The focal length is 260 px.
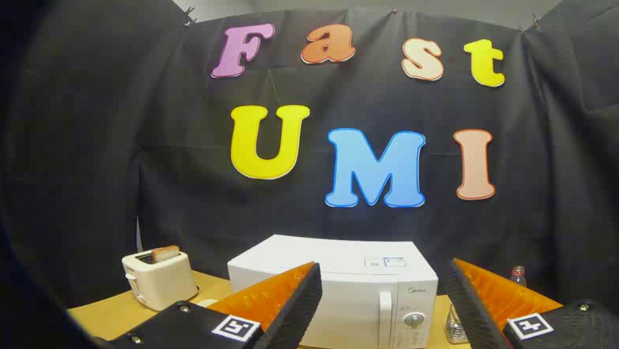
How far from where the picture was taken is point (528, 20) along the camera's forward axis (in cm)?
70.6

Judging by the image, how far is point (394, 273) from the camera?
1.318 ft

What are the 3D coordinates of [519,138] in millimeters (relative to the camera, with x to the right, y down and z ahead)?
(754, -148, 714)

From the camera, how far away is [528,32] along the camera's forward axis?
0.688 m

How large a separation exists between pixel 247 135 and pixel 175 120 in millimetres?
362

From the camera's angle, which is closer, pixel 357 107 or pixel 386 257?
pixel 386 257

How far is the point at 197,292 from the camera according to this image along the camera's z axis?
2.317 ft

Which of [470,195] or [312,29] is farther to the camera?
[312,29]

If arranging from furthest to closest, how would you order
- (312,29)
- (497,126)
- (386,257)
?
1. (312,29)
2. (497,126)
3. (386,257)

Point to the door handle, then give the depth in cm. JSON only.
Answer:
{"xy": [385, 320], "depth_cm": 37.8}

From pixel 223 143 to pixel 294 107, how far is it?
311mm

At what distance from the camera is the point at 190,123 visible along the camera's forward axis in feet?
3.217

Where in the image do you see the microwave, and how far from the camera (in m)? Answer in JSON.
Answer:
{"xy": [340, 295], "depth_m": 0.402}

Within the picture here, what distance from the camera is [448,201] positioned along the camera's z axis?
2.583ft

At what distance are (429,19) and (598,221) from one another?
113.8 centimetres

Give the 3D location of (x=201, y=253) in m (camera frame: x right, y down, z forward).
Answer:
(-0.446, 0.344, 0.920)

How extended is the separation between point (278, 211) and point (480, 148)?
76.1 cm

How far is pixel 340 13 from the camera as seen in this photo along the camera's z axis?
3.111 ft

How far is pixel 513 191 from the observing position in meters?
0.714
